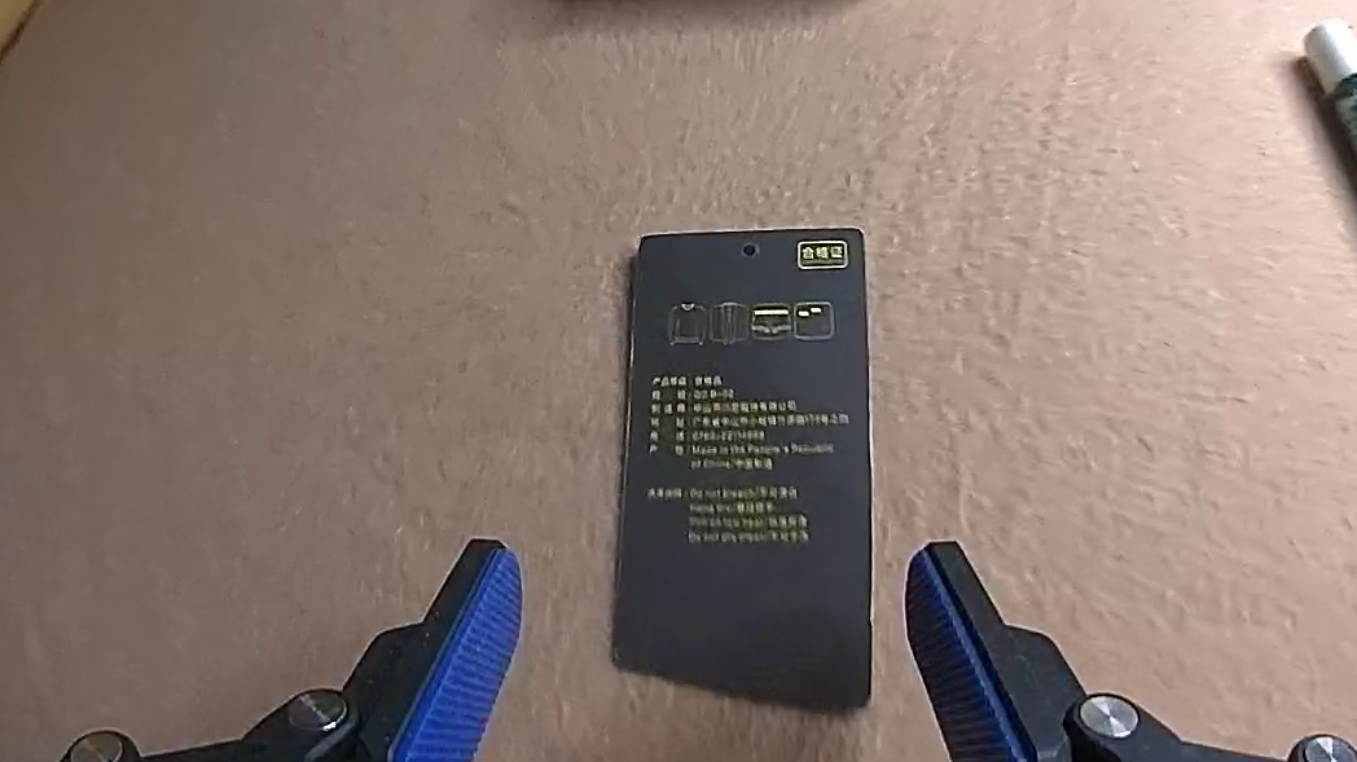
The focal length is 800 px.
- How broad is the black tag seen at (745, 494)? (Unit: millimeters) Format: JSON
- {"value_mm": 49}
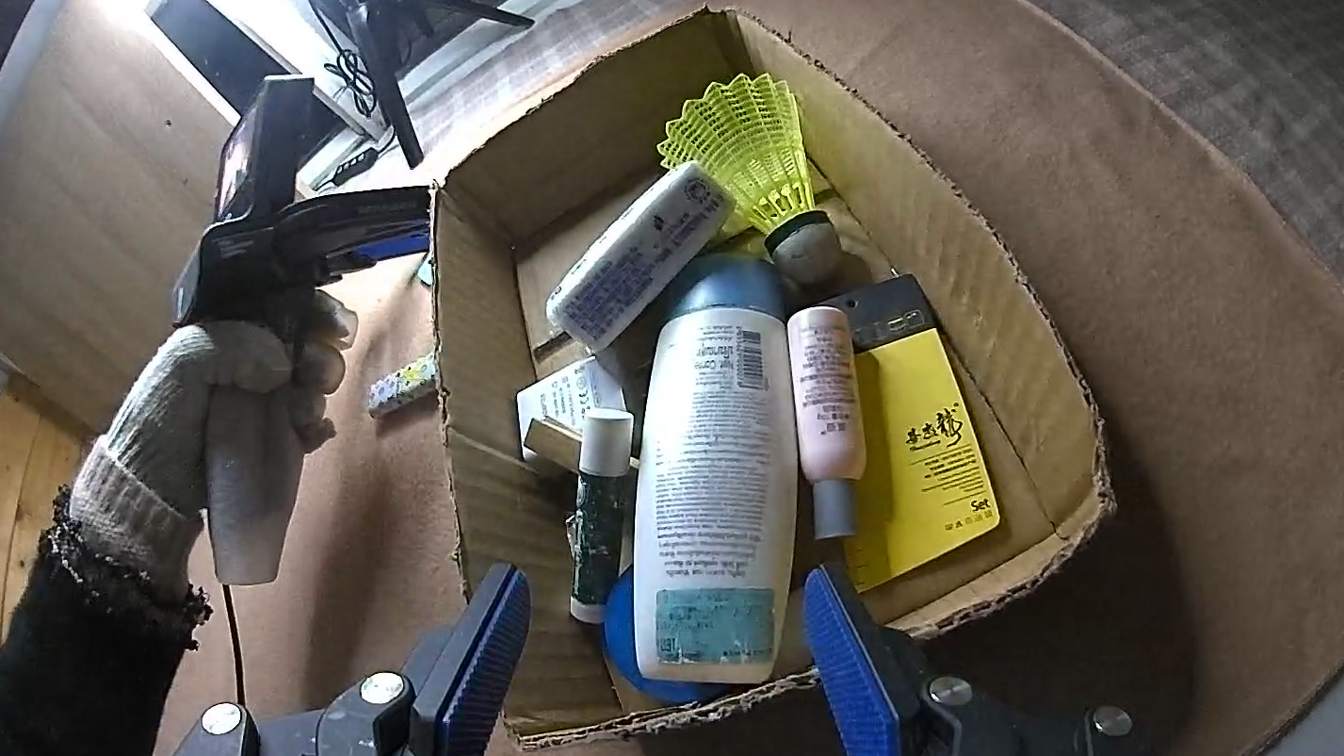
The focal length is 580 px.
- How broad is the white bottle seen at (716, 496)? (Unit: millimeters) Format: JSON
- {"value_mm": 44}
